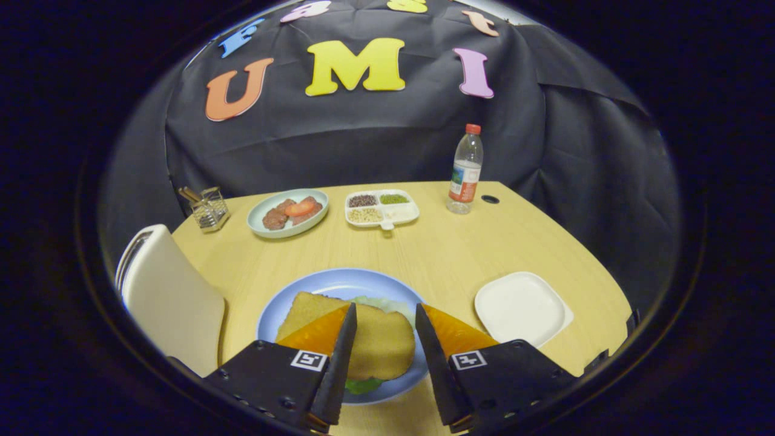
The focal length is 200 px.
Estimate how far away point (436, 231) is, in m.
0.39
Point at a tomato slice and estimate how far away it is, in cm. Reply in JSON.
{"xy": [297, 209], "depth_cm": 41.4}
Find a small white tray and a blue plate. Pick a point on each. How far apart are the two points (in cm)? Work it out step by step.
Small white tray: pixel (402, 212), depth ≈ 43.1 cm
Blue plate: pixel (346, 283), depth ≈ 25.1 cm
Difference across the image ≈ 14.8 cm
Depth difference = 43.1 − 25.1 = 18.0 cm
Straight-line distance = √(difference across the image² + depth difference²) = √(14.8² + 18.0²) = 23.3 cm
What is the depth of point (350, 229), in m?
0.39
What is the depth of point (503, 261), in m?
0.30
